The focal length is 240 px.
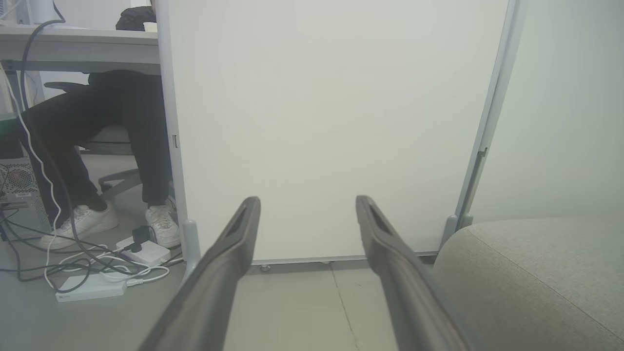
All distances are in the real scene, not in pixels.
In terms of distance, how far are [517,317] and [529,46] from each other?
0.780m

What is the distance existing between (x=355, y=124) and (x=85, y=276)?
972 mm

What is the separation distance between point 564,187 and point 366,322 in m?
0.971

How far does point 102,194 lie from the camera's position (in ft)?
3.545

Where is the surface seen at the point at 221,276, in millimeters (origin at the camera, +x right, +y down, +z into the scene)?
(-26, 31, 68)

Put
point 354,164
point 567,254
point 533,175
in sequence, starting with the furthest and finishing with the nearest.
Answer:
point 533,175, point 354,164, point 567,254

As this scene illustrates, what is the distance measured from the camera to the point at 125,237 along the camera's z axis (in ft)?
3.254

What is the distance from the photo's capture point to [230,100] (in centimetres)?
62.0

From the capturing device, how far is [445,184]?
82.1cm

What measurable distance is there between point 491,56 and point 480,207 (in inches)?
20.69

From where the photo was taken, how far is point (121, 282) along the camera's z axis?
71.8 centimetres

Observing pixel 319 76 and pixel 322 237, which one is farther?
pixel 322 237

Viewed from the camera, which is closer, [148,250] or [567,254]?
[567,254]

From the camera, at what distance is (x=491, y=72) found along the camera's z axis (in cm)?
72.6

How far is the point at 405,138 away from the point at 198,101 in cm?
60.3

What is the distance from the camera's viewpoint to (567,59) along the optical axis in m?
0.736

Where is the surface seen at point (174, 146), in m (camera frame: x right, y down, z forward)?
(-0.363, -0.058, 0.627)

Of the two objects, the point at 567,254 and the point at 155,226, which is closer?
the point at 567,254

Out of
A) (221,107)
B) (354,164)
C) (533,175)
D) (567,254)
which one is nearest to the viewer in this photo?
(567,254)

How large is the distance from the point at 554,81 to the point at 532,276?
0.732 metres

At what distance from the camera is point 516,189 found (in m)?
0.881

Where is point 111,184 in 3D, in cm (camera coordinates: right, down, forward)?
(-114.7, 8.9, 133.6)

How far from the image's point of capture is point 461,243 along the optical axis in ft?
1.865
